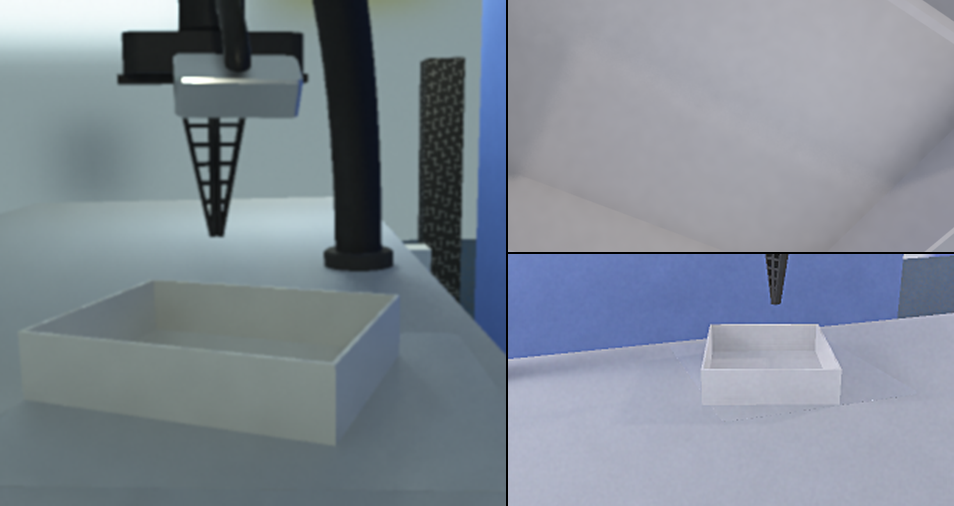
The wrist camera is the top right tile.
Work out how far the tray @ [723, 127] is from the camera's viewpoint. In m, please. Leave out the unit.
0.223

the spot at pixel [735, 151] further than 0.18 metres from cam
yes

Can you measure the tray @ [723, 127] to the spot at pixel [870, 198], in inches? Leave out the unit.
3.8

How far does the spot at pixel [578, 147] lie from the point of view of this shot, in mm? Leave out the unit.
227

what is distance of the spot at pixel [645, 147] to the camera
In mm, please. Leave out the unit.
228

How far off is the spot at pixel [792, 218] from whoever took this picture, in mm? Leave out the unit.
259

